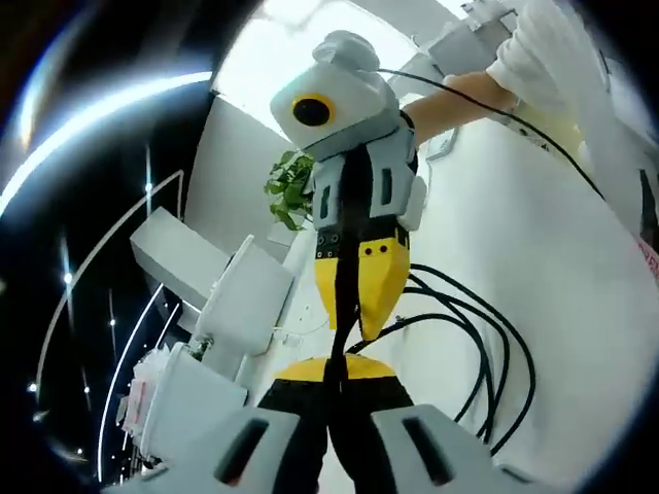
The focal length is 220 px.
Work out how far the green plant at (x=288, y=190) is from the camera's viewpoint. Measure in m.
I'd say 0.823 metres.

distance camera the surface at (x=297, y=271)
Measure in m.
About 0.884 metres.

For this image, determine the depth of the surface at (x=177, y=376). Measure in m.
Approximately 0.412 metres.

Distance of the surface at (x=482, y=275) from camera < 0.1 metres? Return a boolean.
false

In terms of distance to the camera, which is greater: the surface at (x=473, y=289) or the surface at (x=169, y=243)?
It would be the surface at (x=169, y=243).

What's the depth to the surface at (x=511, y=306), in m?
Roughly 0.147 metres from the viewpoint.

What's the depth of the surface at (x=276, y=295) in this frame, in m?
0.757 metres.

